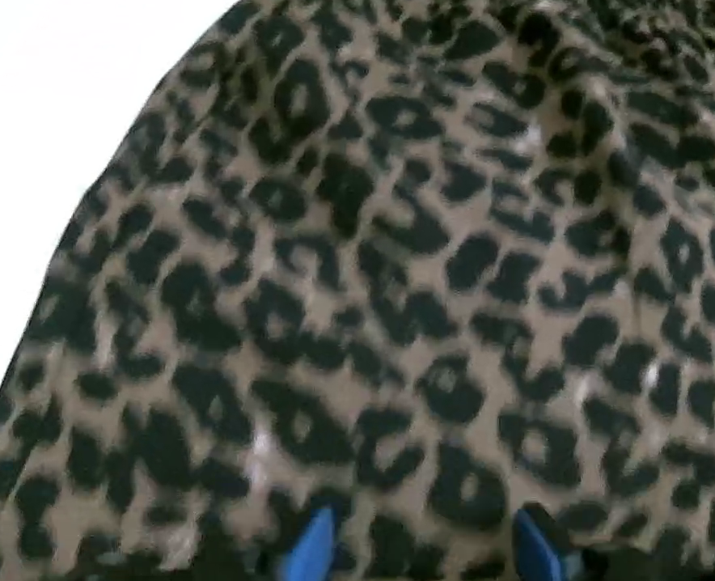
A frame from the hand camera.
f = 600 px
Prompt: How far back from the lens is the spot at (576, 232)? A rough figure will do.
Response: 22 centimetres

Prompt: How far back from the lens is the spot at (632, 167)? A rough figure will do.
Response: 22 centimetres

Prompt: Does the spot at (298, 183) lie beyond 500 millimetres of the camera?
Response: no

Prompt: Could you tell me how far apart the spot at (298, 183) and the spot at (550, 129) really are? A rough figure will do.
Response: 11 centimetres

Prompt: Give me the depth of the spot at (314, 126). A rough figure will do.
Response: 23 centimetres

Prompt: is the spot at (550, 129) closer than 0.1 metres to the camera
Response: no

